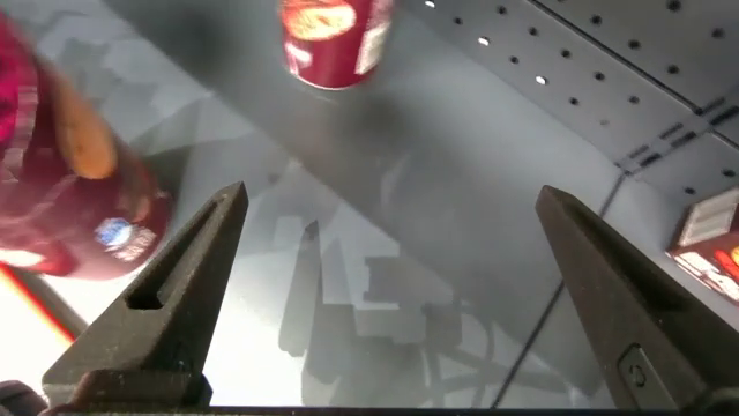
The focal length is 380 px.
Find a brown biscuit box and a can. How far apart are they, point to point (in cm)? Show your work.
Brown biscuit box: at (704, 247), depth ≈ 22.9 cm
Can: at (335, 29), depth ≈ 22.0 cm
Offset in the image plane ≈ 25.8 cm
Depth offset = 22.9 - 22.0 = 0.9 cm
Straight-line distance = √(offset in the image plane² + depth offset²) = √(25.8² + 0.9²) = 25.8 cm
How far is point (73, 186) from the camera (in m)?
0.11
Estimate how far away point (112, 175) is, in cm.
13.3
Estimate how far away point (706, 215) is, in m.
0.24
